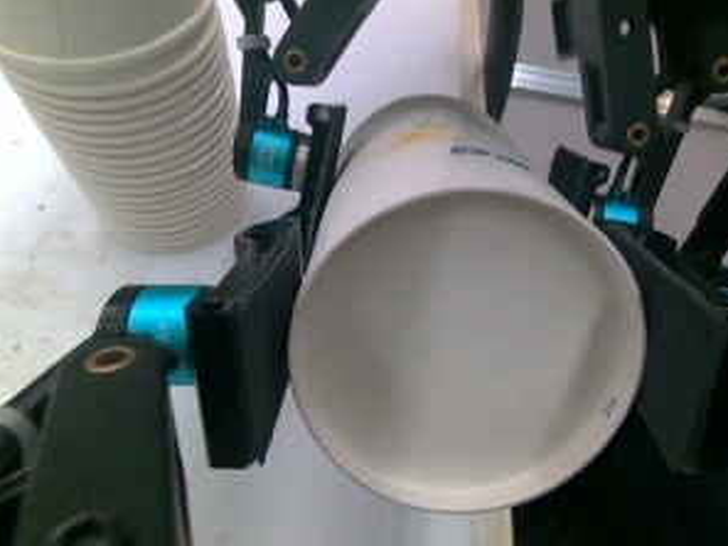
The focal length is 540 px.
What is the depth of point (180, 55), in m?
0.170
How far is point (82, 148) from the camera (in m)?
0.184
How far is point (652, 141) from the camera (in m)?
0.120
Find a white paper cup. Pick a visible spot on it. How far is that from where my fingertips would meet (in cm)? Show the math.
Where the fingertips would meet: pixel (446, 285), depth ≈ 11.4 cm
White paper cup: pixel (468, 340), depth ≈ 8.2 cm
Forward = object depth − fingertip depth = 8.2 − 11.4 = -3.2 cm
Right of the fingertips ≈ 0.1 cm
Down from the fingertips ≈ 0.6 cm
Total distance = √(forward² + right² + down²) = √((-3.2)² + 0.1² + 0.6²) = 3.3 cm
